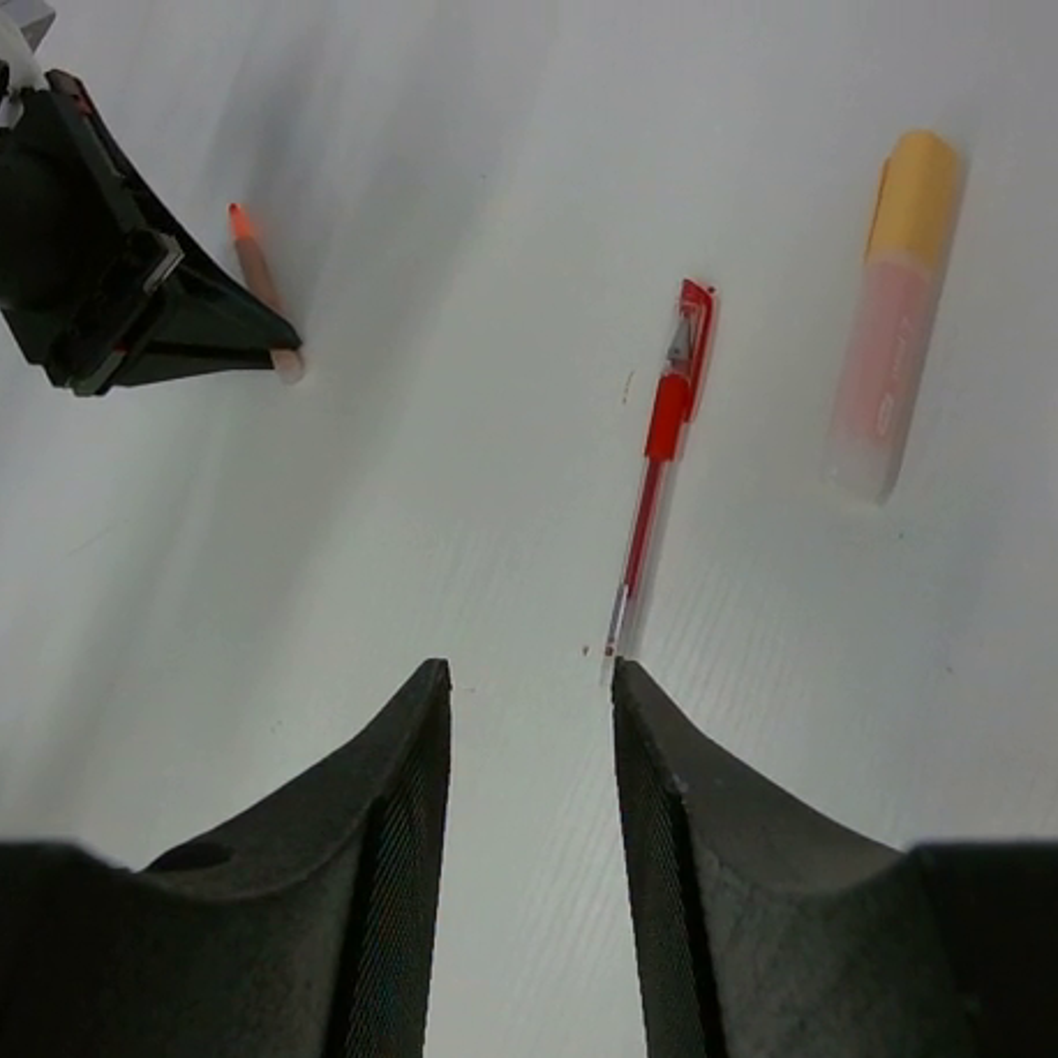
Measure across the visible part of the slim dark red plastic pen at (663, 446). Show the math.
Physical size ≈ 14.3 cm
Endpoints: (605, 680), (703, 288)
Size in the image = sqrt((703 - 605)^2 + (680 - 288)^2) = 404 px
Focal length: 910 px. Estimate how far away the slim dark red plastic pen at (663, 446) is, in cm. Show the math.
Depth = focal length * physical size / size in the image = 910 * 14.3 / 404 = 32.2 cm
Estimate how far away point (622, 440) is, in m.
0.329
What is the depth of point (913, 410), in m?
0.285
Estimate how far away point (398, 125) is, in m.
0.403
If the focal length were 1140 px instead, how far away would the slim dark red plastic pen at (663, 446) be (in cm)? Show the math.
Depth = focal length * physical size / size in the image = 1140 * 14.3 / 404 = 40.4 cm
